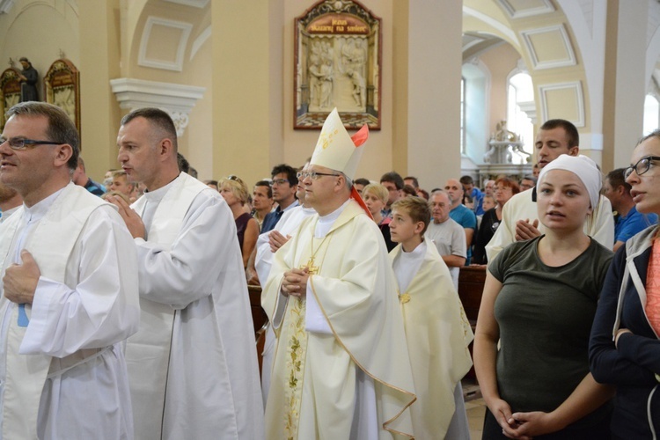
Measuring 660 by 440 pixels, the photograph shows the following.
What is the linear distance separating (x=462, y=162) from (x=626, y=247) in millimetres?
19684

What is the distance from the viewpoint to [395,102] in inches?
360

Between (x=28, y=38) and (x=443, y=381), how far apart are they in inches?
519

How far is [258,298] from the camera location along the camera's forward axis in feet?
17.3

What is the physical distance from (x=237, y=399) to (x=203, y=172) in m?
12.3

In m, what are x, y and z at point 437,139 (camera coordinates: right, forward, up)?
(1.40, 9.51, 1.05)

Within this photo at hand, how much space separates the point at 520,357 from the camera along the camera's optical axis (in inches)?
103

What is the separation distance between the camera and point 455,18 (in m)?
9.60

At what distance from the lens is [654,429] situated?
2.13m

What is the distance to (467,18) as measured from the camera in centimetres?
1692

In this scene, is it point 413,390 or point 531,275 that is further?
point 413,390

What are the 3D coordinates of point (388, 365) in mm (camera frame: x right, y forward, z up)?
(278, 3467, -692)

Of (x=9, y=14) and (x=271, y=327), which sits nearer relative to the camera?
(x=271, y=327)

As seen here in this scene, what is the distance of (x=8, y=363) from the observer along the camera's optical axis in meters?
2.36

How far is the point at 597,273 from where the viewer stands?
2.55 meters

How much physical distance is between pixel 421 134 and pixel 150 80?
4859 mm

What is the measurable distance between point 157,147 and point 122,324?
40.8 inches

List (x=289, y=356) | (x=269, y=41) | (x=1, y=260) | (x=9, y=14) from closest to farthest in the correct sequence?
(x=1, y=260) → (x=289, y=356) → (x=269, y=41) → (x=9, y=14)

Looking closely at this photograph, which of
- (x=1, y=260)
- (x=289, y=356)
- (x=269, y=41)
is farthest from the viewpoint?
(x=269, y=41)

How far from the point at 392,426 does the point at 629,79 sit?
39.7 ft

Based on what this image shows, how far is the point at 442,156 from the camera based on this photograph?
9578 mm

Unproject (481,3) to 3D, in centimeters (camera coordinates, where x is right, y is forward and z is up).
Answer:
(320, 1536, 457)

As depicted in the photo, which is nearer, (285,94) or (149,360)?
(149,360)
